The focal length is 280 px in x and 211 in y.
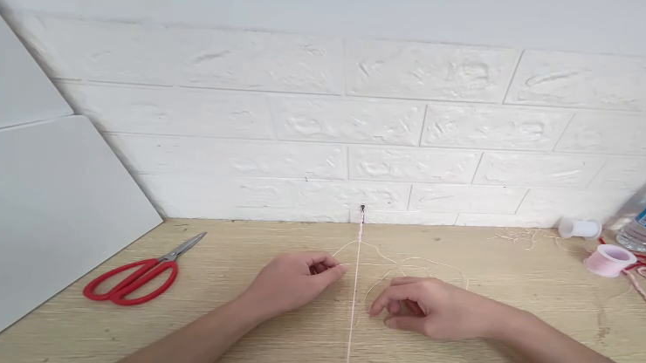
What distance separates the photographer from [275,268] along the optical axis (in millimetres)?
318

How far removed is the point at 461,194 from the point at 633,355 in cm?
34.6

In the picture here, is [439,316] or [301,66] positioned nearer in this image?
[439,316]

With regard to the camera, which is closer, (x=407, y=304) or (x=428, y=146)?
(x=407, y=304)

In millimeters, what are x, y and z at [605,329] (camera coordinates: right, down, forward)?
(343, 234, 232)

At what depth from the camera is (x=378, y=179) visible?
17.24 inches

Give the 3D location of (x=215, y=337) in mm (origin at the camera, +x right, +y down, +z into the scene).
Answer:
(-104, 197, 262)

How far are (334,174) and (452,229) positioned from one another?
0.816ft

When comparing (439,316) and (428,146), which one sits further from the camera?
(428,146)

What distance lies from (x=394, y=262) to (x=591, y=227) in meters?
0.364

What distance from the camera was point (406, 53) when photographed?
33.1cm

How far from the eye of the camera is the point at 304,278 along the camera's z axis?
30.4cm

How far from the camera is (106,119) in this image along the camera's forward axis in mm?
459

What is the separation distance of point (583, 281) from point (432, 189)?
0.295m

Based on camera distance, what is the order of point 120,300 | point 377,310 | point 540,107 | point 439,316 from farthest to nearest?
point 120,300, point 540,107, point 377,310, point 439,316

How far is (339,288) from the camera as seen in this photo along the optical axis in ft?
1.140

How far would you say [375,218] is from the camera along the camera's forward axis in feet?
1.610

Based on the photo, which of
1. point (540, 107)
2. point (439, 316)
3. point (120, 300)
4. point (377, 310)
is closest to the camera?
point (439, 316)

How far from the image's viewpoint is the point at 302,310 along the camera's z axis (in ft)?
1.049

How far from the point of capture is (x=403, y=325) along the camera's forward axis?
265mm

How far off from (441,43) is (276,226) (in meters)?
0.421

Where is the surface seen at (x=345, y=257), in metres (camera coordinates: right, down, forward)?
(0.034, 0.154, 0.414)

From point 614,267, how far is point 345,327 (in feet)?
1.361
